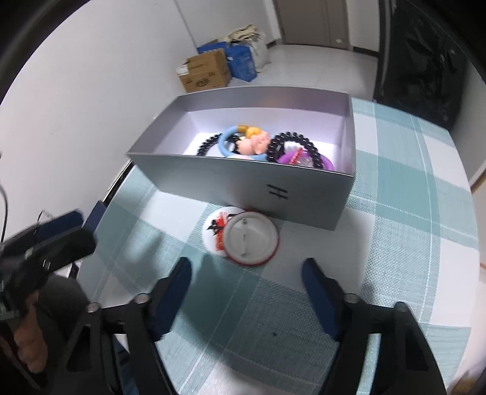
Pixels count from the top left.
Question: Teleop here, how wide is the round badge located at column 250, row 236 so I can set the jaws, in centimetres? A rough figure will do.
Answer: around 4 centimetres

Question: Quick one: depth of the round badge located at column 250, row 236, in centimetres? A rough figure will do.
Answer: around 14 centimetres

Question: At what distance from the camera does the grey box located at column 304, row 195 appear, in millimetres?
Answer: around 104 millimetres

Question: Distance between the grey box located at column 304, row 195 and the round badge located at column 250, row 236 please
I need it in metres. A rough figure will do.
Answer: around 0.05 metres

